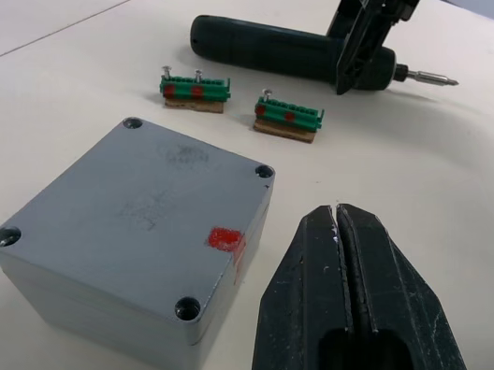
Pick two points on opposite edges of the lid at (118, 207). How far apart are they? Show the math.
Actual size ~ 7.3 cm
Endpoints: (50, 184), (237, 247)
Apparent size = sqrt((237 - 50)**2 + (247 - 184)**2) = 197 px
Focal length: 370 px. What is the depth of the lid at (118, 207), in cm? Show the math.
Distance = focal length * actual size / apparent size = 370 * 7.3 / 197 = 13.7 cm
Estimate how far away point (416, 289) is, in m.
0.066
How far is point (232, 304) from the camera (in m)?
0.175
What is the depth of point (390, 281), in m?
0.065
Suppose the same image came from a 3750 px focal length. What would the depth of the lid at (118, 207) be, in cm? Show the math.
Distance = focal length * actual size / apparent size = 3750 * 7.3 / 197 = 139.0 cm
